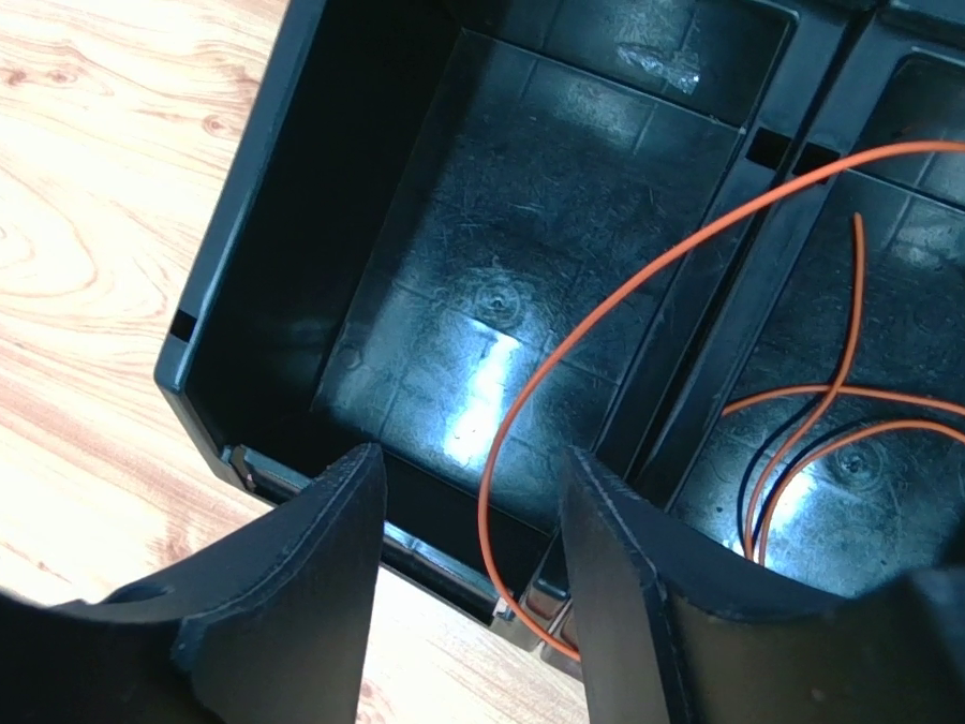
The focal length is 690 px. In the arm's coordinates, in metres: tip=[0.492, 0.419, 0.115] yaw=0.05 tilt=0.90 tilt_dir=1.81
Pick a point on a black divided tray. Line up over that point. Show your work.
Black divided tray: pixel (495, 145)
Going straight down, the gripper lands at: (536, 432)
Gap right in the image ~ -0.011 m
Gap up in the image ~ 0.096 m
Image right, in the arm's axes = (cos(yaw), sin(yaw)) = (cos(0.05), sin(0.05)) = (0.999, 0.050)
Image up, in the arm's axes = (-sin(yaw), cos(yaw)) = (-0.050, 0.999)
Move = gap right * image right + gap up * image up = -0.011 * (0.999, 0.050) + 0.096 * (-0.050, 0.999) = (-0.016, 0.095) m
Target = tip + move = (0.492, 0.419) + (-0.016, 0.095) = (0.476, 0.514) m
Distance to move = sqrt((-0.016)**2 + 0.095**2) = 0.096 m
Already lined up (within 0.02 m)? 0.096 >= 0.02, so no
